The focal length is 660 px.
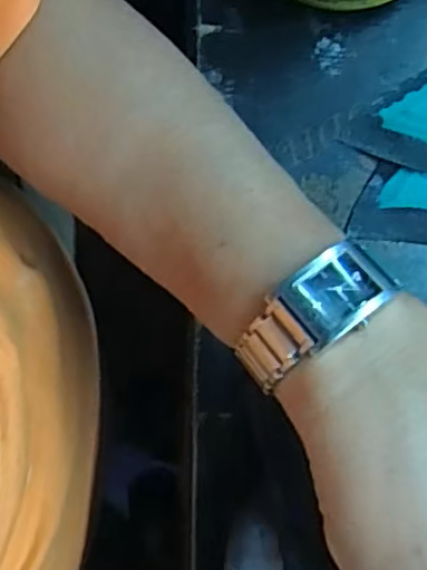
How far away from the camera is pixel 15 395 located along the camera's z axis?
0.283m

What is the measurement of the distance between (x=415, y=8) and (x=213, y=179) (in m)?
0.180

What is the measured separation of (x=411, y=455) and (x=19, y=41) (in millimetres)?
179

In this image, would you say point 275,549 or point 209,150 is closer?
point 209,150

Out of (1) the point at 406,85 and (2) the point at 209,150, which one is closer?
(2) the point at 209,150

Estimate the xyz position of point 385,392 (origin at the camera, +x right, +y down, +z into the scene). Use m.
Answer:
(0.044, 0.027, 0.185)

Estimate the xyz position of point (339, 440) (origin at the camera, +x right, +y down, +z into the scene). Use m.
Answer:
(0.032, 0.039, 0.185)

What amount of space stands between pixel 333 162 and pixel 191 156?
11.2cm

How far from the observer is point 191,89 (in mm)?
224

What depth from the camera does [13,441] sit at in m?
0.285

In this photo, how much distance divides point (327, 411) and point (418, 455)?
24 mm

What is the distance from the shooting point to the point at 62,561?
316 mm

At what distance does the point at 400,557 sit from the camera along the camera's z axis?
0.605 feet

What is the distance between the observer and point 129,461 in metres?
0.412

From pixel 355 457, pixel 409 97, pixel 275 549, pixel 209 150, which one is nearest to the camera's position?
pixel 355 457

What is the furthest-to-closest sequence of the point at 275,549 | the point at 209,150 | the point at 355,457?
the point at 275,549
the point at 209,150
the point at 355,457

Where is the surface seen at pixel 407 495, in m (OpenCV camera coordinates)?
(0.048, 0.052, 0.182)

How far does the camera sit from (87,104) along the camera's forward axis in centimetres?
21.4

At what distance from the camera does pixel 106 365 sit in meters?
0.411

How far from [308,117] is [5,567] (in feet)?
0.769

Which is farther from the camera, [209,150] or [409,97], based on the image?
[409,97]

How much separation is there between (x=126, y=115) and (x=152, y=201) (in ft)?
0.098

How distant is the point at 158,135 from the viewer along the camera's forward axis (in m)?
0.211
